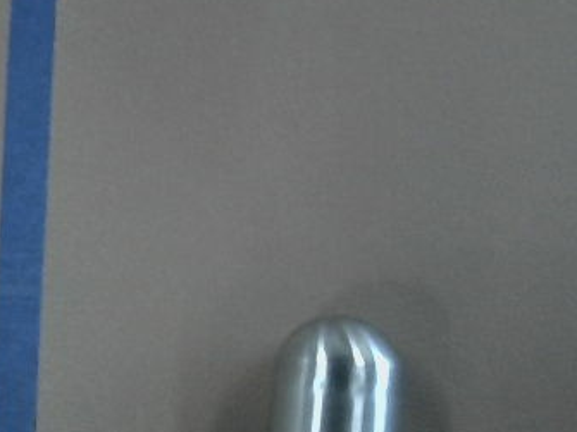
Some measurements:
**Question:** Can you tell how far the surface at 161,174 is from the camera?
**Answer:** Its depth is about 166 mm.

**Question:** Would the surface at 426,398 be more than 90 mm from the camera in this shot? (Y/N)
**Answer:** Y

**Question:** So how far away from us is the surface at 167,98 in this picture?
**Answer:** 168 mm, roughly.

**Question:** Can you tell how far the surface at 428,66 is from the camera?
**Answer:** 170 mm from the camera.

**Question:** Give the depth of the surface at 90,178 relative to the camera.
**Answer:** The camera is 165 mm from the surface at 90,178.

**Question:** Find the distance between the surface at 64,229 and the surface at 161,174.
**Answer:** Just about 23 mm.

